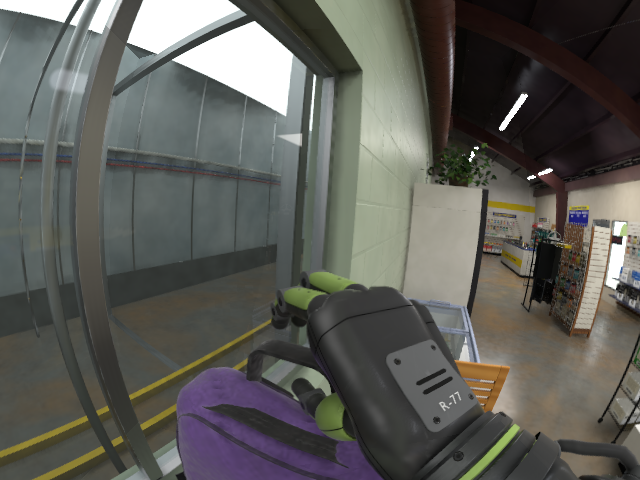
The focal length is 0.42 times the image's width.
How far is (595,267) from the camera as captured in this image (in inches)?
98.66

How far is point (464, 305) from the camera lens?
2511 millimetres

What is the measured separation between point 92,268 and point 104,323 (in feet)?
0.266

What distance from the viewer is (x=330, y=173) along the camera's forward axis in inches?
36.83

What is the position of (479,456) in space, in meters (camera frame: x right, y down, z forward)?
(0.056, 0.076, 0.060)

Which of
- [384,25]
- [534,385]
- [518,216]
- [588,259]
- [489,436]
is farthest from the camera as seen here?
[518,216]

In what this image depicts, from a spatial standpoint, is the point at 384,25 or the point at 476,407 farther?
the point at 384,25

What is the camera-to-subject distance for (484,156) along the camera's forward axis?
1111.3 cm

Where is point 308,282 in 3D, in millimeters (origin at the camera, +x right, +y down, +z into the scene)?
(-8, 29, 178)

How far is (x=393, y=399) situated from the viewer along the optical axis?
0.294 feet

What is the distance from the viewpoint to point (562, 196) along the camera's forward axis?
6.891m

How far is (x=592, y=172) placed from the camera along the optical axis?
4.770 meters

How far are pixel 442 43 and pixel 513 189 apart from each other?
11.686 meters

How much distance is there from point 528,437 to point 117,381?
1.549 ft

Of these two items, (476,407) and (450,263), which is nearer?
(476,407)

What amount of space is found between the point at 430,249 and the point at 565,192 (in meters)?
9.094

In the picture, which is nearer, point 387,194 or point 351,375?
point 351,375

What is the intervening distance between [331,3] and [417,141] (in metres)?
2.944

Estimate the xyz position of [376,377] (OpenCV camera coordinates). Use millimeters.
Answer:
(23, 56, 97)

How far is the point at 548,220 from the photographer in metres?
8.531

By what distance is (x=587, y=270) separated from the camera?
257.7 centimetres

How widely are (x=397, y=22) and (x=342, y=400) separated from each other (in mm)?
2404

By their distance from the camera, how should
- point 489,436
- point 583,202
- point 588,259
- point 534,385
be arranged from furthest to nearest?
point 583,202 > point 588,259 > point 534,385 > point 489,436
